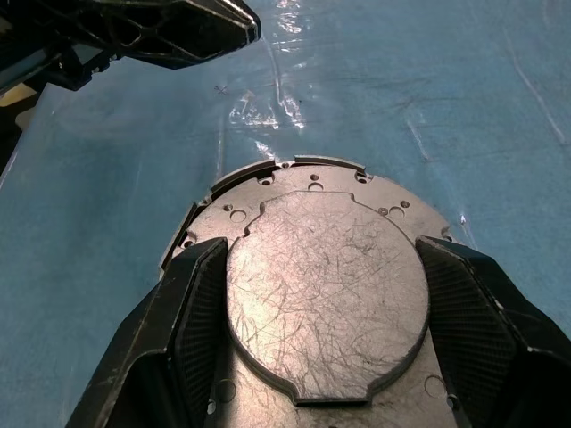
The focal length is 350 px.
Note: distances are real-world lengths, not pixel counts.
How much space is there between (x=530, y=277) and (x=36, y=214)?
0.232 m

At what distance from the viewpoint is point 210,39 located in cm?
9.4

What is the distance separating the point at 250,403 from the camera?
0.077m

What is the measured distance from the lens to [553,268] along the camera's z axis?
14.0 centimetres

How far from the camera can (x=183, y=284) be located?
0.240ft

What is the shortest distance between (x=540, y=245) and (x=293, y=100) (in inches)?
5.69

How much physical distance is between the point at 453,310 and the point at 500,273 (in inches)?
0.51

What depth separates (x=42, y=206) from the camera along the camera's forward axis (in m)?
0.185

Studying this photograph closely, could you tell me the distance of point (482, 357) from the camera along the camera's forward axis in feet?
0.224

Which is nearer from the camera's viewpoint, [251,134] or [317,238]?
[317,238]

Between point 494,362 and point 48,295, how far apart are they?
169 millimetres

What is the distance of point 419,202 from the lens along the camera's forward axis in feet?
0.372

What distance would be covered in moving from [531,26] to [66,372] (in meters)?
0.324

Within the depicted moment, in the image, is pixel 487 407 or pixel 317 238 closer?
pixel 487 407

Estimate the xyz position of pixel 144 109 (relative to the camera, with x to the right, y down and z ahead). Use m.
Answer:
(-0.086, -0.068, 0.219)

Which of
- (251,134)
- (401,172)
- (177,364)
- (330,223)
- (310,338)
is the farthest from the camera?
(251,134)

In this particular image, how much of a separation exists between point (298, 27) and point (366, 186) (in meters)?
0.188

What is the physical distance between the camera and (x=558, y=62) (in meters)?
0.206

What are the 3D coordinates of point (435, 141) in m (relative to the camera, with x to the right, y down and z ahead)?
(0.080, -0.040, 0.182)

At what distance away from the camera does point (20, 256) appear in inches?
6.63

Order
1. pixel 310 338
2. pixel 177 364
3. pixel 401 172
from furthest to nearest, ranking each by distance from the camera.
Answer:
pixel 401 172
pixel 310 338
pixel 177 364

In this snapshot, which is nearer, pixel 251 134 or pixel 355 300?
pixel 355 300

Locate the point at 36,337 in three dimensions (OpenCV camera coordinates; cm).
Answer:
(-10.2, 5.0, 14.5)
